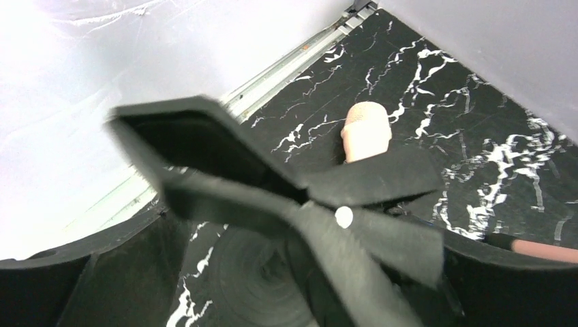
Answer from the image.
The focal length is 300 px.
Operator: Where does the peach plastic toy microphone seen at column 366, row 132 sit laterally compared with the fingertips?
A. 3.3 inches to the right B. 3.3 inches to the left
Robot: A
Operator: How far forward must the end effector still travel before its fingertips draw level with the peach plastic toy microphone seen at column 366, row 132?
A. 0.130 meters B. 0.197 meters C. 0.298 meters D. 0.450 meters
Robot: A
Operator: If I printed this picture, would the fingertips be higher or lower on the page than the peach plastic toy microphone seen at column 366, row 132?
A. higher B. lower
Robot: B
